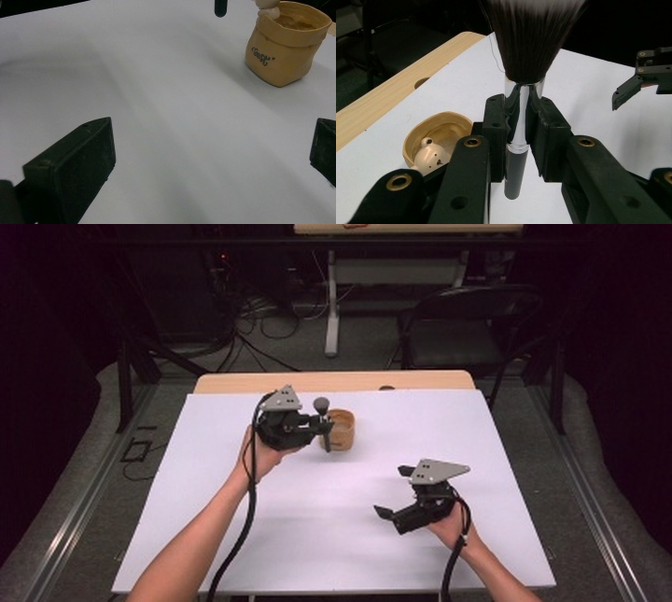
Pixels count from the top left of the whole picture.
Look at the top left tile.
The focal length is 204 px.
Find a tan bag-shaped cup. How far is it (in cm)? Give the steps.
Position in the image: (285, 42)
Edge pixels: (254, 28), (313, 55)
Size in the image = √((313 − 254)² + (55 − 28)²) = 65 px
Actual size ≈ 7.5 cm
Distance = focal length × actual size / size in the image = 204 × 7.5 / 65 = 23.5 cm
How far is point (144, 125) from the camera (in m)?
0.220
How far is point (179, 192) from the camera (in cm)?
17.1
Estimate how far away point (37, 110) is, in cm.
23.7
